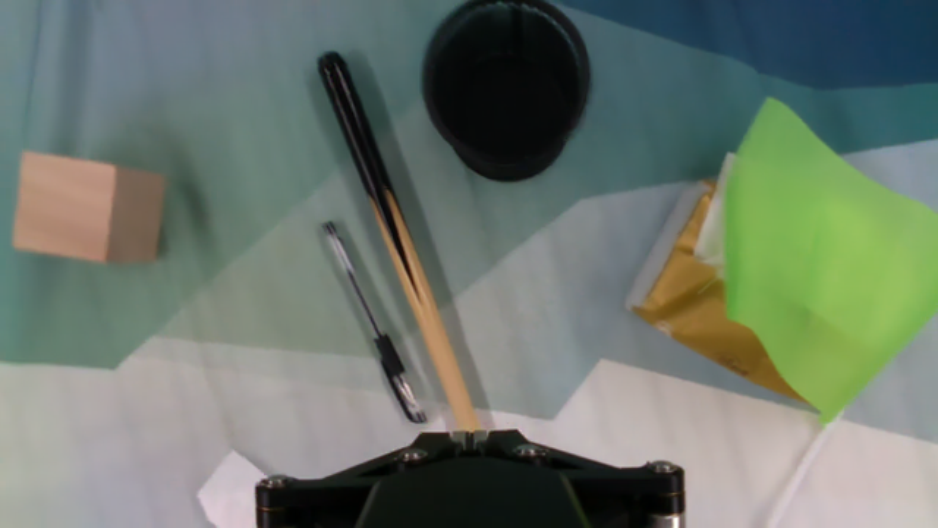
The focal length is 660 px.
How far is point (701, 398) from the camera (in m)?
0.446
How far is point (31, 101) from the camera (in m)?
0.467
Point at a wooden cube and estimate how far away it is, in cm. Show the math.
Pixel: (90, 206)
Edges: (81, 259), (95, 162)
Span in pixels = √((95 − 81)² + (259 − 162)²) = 98 px
Actual span ≈ 6.0 cm
Depth = focal length × actual span / span in pixels = 660 × 6.0 / 98 = 40.4 cm
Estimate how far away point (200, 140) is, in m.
0.461
